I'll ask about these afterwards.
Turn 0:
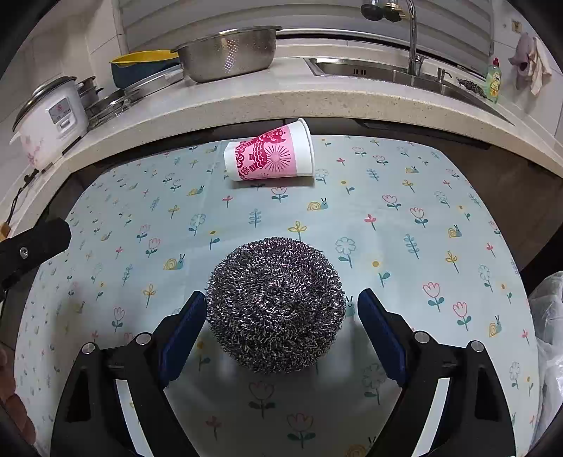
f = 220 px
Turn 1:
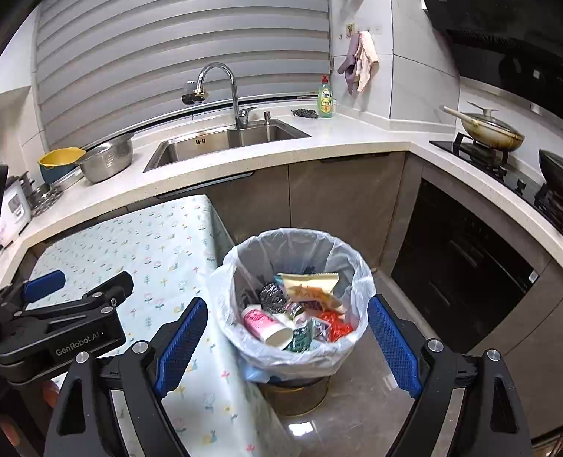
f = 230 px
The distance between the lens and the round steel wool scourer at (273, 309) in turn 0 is 10 cm.
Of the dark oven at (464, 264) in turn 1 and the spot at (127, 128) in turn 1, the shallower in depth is the dark oven at (464, 264) in turn 1.
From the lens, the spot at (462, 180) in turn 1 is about 56 cm away.
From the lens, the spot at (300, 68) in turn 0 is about 37 cm away.
